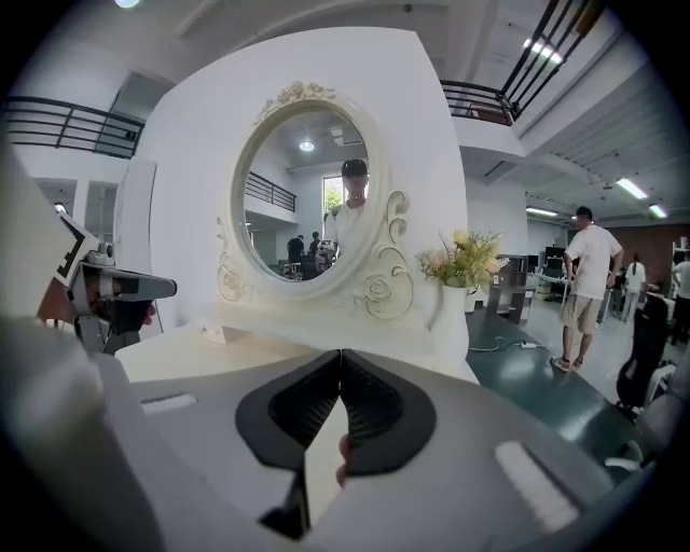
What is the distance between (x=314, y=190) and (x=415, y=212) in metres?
0.30

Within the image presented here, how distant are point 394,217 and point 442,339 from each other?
31.9 centimetres

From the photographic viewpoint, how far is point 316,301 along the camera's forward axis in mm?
460

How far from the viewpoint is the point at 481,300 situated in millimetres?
2888

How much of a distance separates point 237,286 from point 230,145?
1.872 ft

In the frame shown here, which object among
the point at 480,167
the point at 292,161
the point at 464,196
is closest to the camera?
the point at 464,196

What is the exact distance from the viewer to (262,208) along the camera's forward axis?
515 mm

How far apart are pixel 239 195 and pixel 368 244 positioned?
0.51m

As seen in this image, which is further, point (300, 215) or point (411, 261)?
point (300, 215)

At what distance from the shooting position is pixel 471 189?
7.997ft

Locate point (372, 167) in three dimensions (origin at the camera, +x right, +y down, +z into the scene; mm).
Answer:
(74, -261, 366)

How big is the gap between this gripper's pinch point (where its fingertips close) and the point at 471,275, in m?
0.34

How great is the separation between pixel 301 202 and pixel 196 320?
1.814ft

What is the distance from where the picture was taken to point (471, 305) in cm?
295.6

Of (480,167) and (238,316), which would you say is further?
(480,167)

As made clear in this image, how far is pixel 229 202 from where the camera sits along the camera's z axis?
49.7cm

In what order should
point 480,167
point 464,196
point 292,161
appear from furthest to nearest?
point 480,167
point 292,161
point 464,196

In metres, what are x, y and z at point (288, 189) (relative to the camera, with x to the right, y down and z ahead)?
(-0.179, -0.270, 0.487)

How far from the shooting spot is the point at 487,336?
1.93m

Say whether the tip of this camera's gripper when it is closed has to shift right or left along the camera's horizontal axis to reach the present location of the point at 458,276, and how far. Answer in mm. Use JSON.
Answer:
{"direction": "right", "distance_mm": 257}

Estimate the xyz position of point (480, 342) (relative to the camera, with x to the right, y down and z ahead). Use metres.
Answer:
(1.988, 1.023, 1.847)

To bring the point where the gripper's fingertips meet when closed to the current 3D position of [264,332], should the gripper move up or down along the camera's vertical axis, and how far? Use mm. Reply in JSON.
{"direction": "down", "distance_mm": 105}

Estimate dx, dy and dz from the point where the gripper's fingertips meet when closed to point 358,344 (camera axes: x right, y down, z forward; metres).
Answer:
(0.041, 0.106, 0.232)

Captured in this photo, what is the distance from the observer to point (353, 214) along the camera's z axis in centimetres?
42.0

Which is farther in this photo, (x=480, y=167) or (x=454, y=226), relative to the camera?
(x=480, y=167)

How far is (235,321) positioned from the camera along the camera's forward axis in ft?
1.43

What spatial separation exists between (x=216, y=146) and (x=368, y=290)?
34.74 inches
